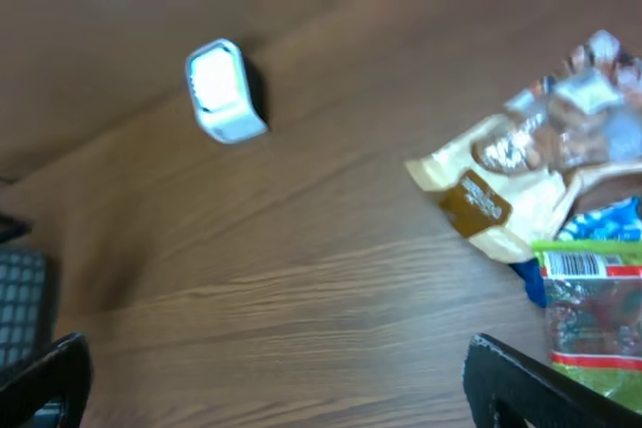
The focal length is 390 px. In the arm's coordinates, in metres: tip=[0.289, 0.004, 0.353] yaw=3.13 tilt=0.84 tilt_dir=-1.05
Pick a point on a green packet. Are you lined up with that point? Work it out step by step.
Green packet: pixel (600, 274)
Spot straight below the gripper: (450, 325)
Offset right in the picture ≈ 0.122 m
Offset up in the picture ≈ 0.041 m
Picture right, in the arm's axes = (cos(yaw), sin(yaw)) = (cos(3.13), sin(3.13)) = (-1.000, 0.012)
Picture up, in the arm's axes = (-sin(yaw), cos(yaw)) = (-0.012, -1.000)
Move = offset right × picture right + offset up × picture up = 0.122 × (-1.000, 0.012) + 0.041 × (-0.012, -1.000) = (-0.122, -0.040) m
Goal = tip + move = (0.289, 0.004) + (-0.122, -0.040) = (0.167, -0.036) m
Length of the move = √((-0.122)² + (-0.040)²) = 0.128 m
Lined up (within 0.02 m)? 0.128 ≥ 0.02, so no
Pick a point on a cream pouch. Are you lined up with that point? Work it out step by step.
Cream pouch: pixel (568, 138)
Spot straight below the gripper: (450, 325)
Offset right in the picture ≈ 0.123 m
Offset up in the picture ≈ 0.167 m
Picture right, in the arm's axes = (cos(yaw), sin(yaw)) = (cos(3.13), sin(3.13)) = (-1.000, 0.012)
Picture up, in the arm's axes = (-sin(yaw), cos(yaw)) = (-0.012, -1.000)
Move = offset right × picture right + offset up × picture up = 0.123 × (-1.000, 0.012) + 0.167 × (-0.012, -1.000) = (-0.125, -0.166) m
Goal = tip + move = (0.289, 0.004) + (-0.125, -0.166) = (0.164, -0.162) m
Length of the move = √((-0.125)² + (-0.166)²) = 0.208 m
Lined up (within 0.02 m)? 0.208 ≥ 0.02, so no
